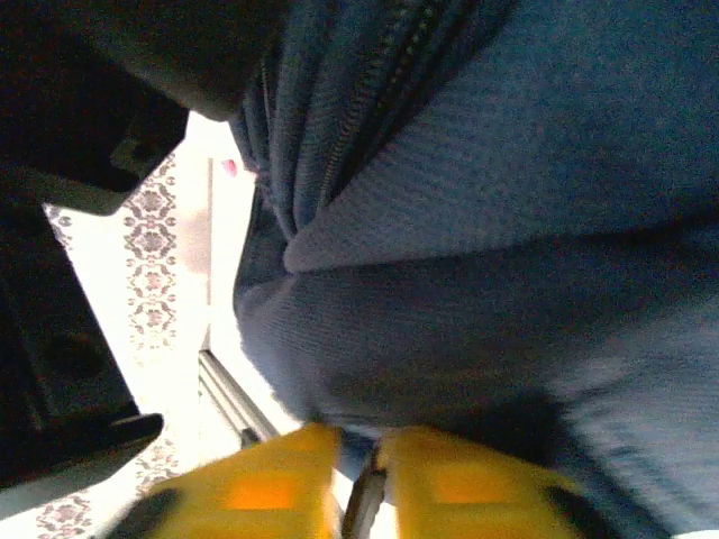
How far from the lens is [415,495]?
0.062 m

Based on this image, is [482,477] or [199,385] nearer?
[482,477]

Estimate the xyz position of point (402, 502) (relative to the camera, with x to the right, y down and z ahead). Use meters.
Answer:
(0.006, 0.033, 0.063)

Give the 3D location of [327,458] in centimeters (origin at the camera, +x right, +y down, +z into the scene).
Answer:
(-0.6, 3.2, 7.5)

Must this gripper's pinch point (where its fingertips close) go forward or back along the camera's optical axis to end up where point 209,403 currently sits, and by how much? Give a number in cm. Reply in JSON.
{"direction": "forward", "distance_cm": 60.3}

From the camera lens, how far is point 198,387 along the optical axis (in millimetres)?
738

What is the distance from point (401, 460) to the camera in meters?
0.073

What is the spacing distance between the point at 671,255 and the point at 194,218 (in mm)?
677

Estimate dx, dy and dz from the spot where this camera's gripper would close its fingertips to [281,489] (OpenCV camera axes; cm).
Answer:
(-1.2, -0.4, -2.9)

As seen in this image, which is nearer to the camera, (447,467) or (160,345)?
(447,467)

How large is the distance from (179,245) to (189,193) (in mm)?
79

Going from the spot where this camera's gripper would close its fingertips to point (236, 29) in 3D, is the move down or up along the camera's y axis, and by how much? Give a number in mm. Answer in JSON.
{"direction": "up", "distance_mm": 58}

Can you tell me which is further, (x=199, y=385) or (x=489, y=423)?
(x=199, y=385)

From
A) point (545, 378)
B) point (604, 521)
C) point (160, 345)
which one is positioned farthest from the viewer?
point (160, 345)

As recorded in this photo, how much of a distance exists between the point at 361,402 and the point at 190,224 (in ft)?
2.072

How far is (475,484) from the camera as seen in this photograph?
0.215 ft

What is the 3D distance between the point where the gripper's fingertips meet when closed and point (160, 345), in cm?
67.2

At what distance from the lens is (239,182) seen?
526mm

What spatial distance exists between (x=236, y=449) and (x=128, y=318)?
0.820 feet

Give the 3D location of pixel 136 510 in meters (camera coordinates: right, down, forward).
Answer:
(-0.030, 0.032, 0.058)

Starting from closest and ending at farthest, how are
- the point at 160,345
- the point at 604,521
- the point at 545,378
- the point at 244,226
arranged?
the point at 604,521
the point at 545,378
the point at 244,226
the point at 160,345

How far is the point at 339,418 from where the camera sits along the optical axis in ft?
0.341

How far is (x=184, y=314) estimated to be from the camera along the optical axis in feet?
2.278

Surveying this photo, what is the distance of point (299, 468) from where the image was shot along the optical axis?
0.228 feet

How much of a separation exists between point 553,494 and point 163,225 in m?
0.671

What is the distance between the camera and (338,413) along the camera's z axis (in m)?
0.103

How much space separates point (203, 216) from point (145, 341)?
21.1 centimetres
